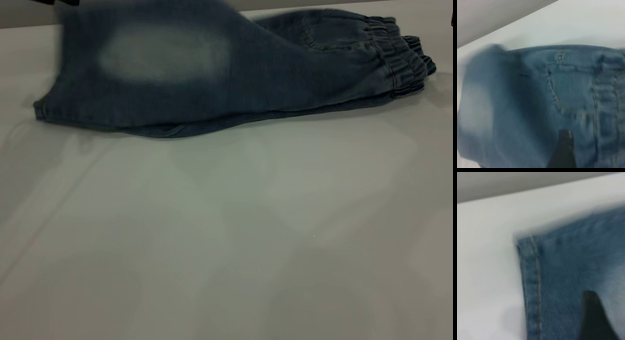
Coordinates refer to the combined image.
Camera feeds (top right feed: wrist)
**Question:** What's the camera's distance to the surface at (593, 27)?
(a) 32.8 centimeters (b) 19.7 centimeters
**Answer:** (a) 32.8 centimeters

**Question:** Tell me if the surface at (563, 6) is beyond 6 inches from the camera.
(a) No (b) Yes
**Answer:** (b) Yes

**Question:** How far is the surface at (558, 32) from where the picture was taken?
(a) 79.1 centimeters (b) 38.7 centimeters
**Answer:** (b) 38.7 centimeters

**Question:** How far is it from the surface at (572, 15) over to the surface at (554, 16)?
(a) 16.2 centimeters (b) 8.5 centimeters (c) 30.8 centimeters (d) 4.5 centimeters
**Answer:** (d) 4.5 centimeters

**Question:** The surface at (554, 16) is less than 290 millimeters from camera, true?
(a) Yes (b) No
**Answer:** (b) No

